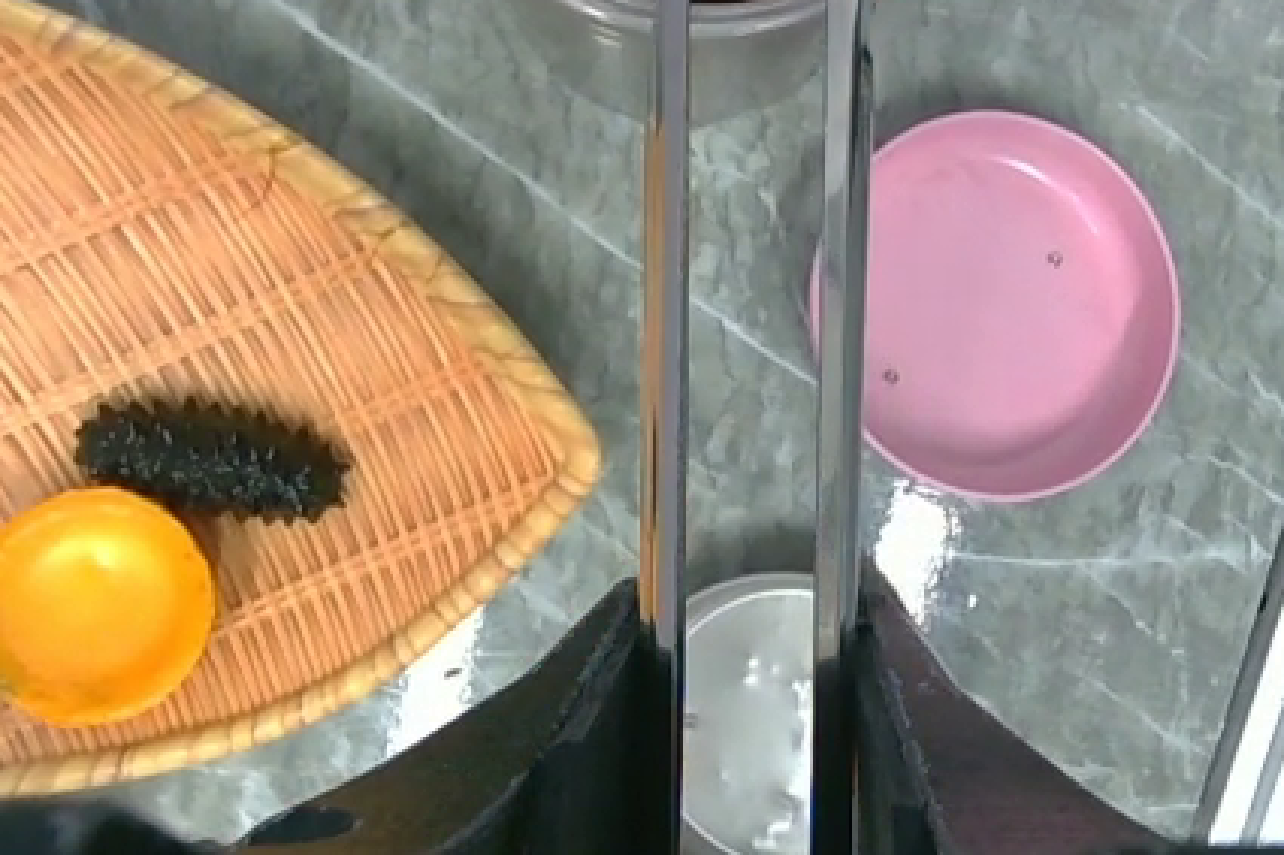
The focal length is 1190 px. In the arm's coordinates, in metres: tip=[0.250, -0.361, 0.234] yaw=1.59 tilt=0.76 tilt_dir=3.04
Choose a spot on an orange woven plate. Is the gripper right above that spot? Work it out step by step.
Orange woven plate: pixel (80, 228)
Spot straight below the gripper: (707, 434)
Offset right in the image ≈ -0.173 m
Offset up in the image ≈ 0.059 m
Image right, in the arm's axes = (cos(yaw), sin(yaw)) = (cos(1.59), sin(1.59)) = (-0.019, 1.000)
Image up, in the arm's axes = (-sin(yaw), cos(yaw)) = (-1.000, -0.019)
Move = offset right × image right + offset up × image up = -0.173 × (-0.019, 1.000) + 0.059 × (-1.000, -0.019) = (-0.056, -0.174) m
Target = tip + move = (0.250, -0.361) + (-0.056, -0.174) = (0.194, -0.535) m
Distance to move = √((-0.056)² + (-0.174)²) = 0.183 m
Lined up (within 0.02 m)? 0.183 ≥ 0.02, so no
